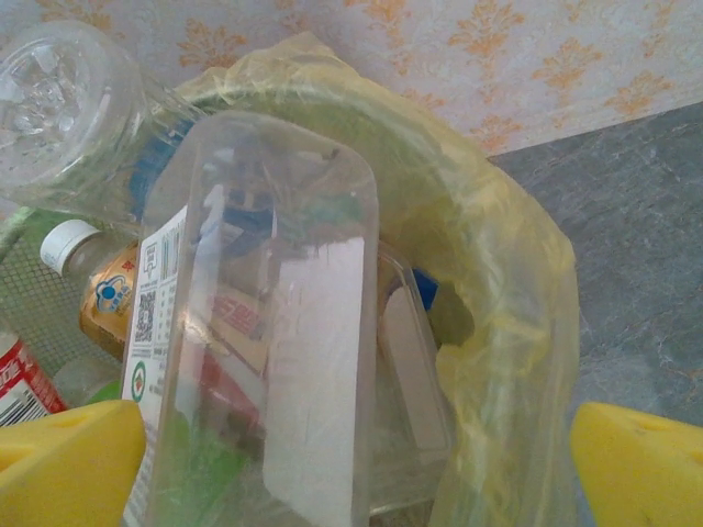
<question>Let me know the depth of the surface at (597, 169).
A: 0.438 meters B: 0.684 meters</question>
<answer>A</answer>
<question>Give me the depth of the surface at (44, 474).
A: 0.015 meters B: 0.031 meters C: 0.066 meters</question>
<answer>C</answer>
<question>Can you tell me whether the surface at (547, 42) or the surface at (98, 277) is closer to the camera?
A: the surface at (98, 277) B: the surface at (547, 42)</question>
<answer>A</answer>
